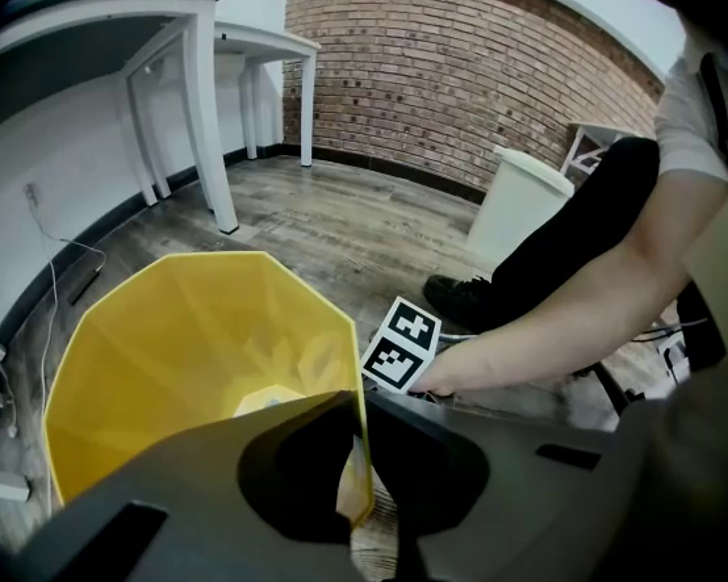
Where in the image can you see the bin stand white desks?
[204,109]

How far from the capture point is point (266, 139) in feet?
3.876

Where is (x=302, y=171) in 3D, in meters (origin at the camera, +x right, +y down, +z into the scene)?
(-0.376, -0.755, 1.106)

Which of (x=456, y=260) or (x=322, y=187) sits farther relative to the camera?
(x=322, y=187)

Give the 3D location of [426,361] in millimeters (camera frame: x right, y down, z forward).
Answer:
(65, 73, 193)

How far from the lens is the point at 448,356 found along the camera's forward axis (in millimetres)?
213

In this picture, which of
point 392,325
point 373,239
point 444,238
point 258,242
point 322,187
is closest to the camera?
point 392,325

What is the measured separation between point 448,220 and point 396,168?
1.975 feet

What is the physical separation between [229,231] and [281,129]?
4.032 feet

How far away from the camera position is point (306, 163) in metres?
1.167

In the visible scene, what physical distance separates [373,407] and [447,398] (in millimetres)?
219

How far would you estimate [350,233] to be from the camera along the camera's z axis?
0.699 meters

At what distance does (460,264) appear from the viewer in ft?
2.243

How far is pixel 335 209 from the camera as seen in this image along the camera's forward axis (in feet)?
2.645

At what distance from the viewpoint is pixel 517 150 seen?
88.1 cm

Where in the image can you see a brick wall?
(460,71)

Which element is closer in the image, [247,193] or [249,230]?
[249,230]

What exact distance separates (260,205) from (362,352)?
76.0cm

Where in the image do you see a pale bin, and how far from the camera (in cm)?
(518, 202), 57.3 cm

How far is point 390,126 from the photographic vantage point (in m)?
1.056
